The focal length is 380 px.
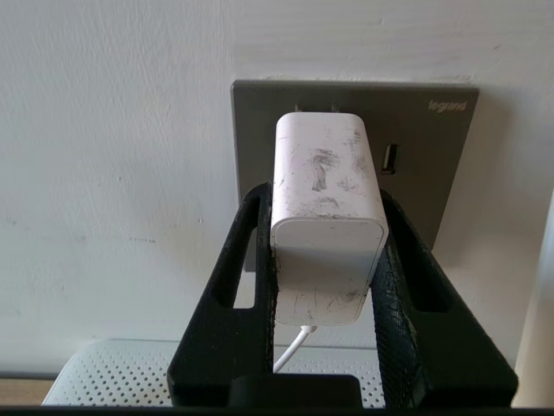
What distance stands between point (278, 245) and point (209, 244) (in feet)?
0.31

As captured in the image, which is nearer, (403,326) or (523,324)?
(403,326)

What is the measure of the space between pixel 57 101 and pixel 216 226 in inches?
3.26

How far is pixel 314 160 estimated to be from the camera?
109 millimetres

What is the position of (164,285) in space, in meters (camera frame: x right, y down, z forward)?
(-0.061, 0.042, 0.203)

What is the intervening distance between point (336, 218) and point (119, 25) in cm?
10.5

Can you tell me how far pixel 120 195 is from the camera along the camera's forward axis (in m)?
0.17

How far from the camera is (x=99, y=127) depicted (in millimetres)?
157

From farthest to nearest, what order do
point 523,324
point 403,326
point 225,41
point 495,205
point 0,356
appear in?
1. point 0,356
2. point 523,324
3. point 495,205
4. point 225,41
5. point 403,326

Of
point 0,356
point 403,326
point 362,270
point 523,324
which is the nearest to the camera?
point 403,326

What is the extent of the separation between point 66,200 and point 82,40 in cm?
7.5

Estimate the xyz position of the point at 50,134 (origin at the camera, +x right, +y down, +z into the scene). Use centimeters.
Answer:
(-9.6, -3.1, 16.1)

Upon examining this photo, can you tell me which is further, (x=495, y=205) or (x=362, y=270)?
(x=495, y=205)

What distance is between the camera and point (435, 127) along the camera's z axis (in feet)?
0.46

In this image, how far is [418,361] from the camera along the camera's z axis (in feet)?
0.22

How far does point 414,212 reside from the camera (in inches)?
6.34

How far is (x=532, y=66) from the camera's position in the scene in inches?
5.31

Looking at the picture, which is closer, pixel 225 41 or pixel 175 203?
pixel 225 41

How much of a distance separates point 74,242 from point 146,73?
0.323 ft

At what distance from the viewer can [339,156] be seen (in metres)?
0.11

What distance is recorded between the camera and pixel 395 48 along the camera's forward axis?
133mm

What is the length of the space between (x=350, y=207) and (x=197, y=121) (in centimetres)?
8.5

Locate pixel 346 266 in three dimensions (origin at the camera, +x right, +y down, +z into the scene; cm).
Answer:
(1.9, 1.6, 10.3)
